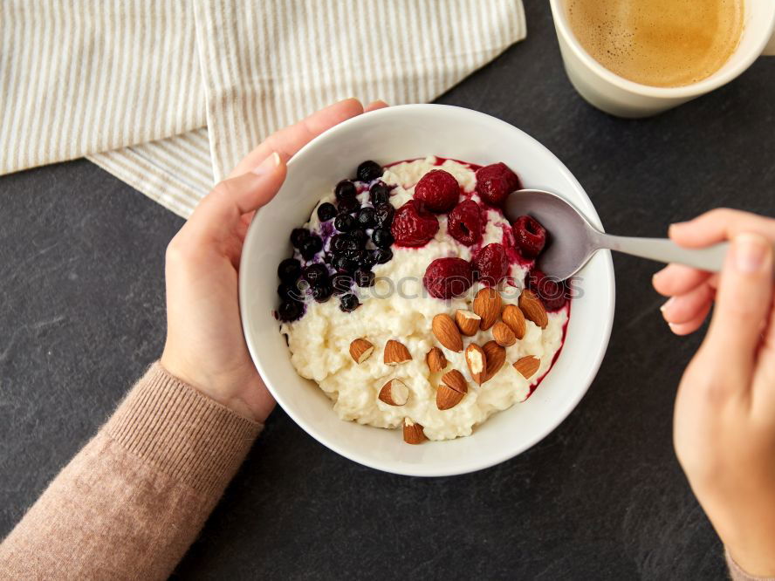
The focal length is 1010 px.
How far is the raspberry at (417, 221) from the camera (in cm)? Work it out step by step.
Edge pixels: (414, 199), (414, 248)
True span ≈ 2.2 cm
Apparent span = 248 - 199 = 49 px
Distance from the camera = focal length * true span / apparent span = 1010 * 2.2 / 49 = 45.3 cm
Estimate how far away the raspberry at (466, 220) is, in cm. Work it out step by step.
Edge pixels: (467, 199), (467, 246)
True span ≈ 2.1 cm
Apparent span = 246 - 199 = 47 px
Distance from the camera = focal length * true span / apparent span = 1010 * 2.1 / 47 = 45.1 cm
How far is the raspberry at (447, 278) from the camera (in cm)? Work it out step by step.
Edge pixels: (423, 278), (473, 278)
True span ≈ 2.2 cm
Apparent span = 473 - 423 = 50 px
Distance from the camera = focal length * true span / apparent span = 1010 * 2.2 / 50 = 44.4 cm
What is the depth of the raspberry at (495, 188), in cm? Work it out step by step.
Edge pixels: (475, 185), (520, 185)
True span ≈ 2.1 cm
Apparent span = 520 - 475 = 45 px
Distance from the camera = focal length * true span / apparent span = 1010 * 2.1 / 45 = 47.1 cm
